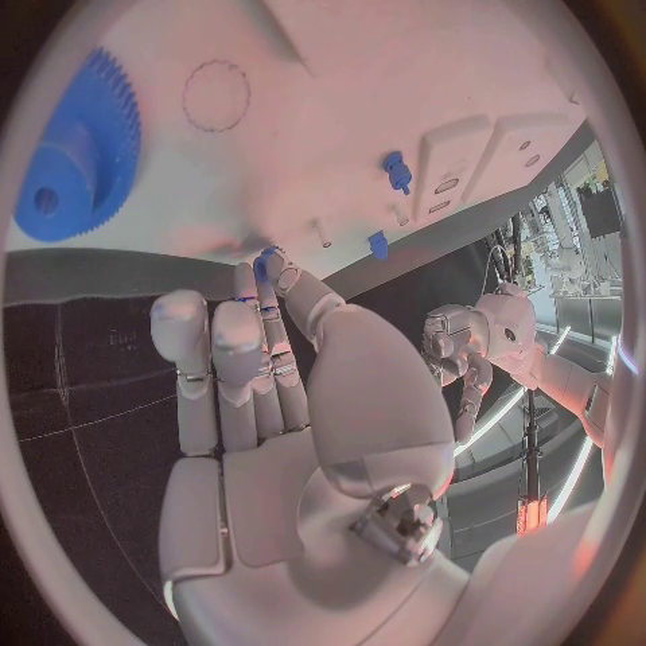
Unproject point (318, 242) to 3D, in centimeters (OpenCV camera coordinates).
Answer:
(0.2, -6.5, 17.8)

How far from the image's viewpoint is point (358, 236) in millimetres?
196

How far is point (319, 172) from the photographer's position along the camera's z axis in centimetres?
9.1

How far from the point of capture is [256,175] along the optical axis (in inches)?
3.05

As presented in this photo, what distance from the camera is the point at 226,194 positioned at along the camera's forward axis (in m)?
0.080

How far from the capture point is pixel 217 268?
0.479ft

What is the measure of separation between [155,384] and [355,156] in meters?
0.574

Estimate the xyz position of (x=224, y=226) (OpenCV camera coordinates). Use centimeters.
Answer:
(-5.9, -4.9, 10.1)

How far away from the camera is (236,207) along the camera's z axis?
3.61 inches

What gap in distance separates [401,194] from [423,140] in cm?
5.8

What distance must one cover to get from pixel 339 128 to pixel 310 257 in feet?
0.463

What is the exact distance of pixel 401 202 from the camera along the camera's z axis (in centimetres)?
14.8

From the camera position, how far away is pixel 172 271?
0.115 meters

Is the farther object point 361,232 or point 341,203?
point 361,232

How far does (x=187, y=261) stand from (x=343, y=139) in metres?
0.124

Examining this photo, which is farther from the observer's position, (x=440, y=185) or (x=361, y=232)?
(x=361, y=232)
